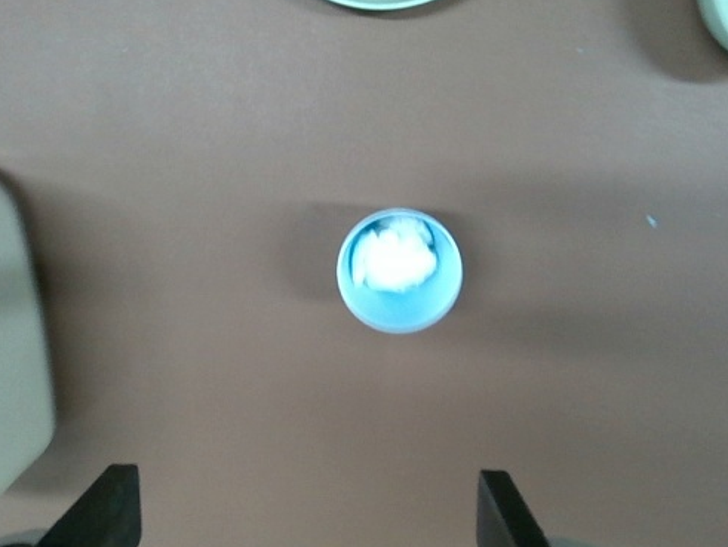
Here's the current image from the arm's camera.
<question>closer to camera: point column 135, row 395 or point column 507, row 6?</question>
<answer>point column 507, row 6</answer>
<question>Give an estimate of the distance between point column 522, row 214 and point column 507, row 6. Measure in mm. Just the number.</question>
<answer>143</answer>
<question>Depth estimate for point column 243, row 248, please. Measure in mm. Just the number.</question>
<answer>437</answer>
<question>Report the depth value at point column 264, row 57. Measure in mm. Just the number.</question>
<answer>403</answer>
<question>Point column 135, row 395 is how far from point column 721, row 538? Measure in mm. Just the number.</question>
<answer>510</answer>
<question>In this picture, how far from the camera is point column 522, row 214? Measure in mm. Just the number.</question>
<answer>427</answer>
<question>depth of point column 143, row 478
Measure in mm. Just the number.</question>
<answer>489</answer>
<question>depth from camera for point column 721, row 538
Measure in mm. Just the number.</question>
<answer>491</answer>
